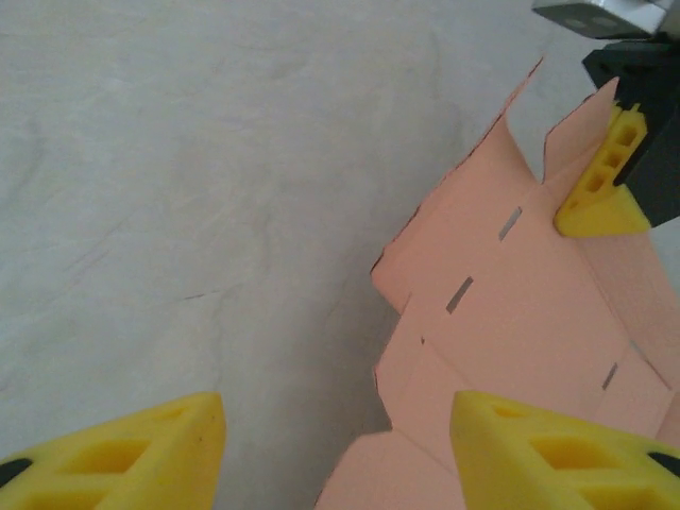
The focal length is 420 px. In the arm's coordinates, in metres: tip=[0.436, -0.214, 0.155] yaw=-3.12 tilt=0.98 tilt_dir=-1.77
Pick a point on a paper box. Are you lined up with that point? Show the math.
Paper box: pixel (523, 312)
Going straight down, the gripper lands at: (252, 450)
Offset right in the image ≈ 0.127 m
Offset up in the image ≈ 0.062 m
Image right, in the arm's axes = (cos(yaw), sin(yaw)) = (cos(-3.12), sin(-3.12)) = (-1.000, -0.022)
Image up, in the arm's axes = (-sin(yaw), cos(yaw)) = (0.022, -1.000)
Move = offset right × image right + offset up × image up = 0.127 × (-1.000, -0.022) + 0.062 × (0.022, -1.000) = (-0.126, -0.065) m
Target = tip + move = (0.436, -0.214) + (-0.126, -0.065) = (0.310, -0.279) m
Distance to move = √((-0.126)² + (-0.065)²) = 0.142 m
Lined up (within 0.02 m)? 0.142 ≥ 0.02, so no
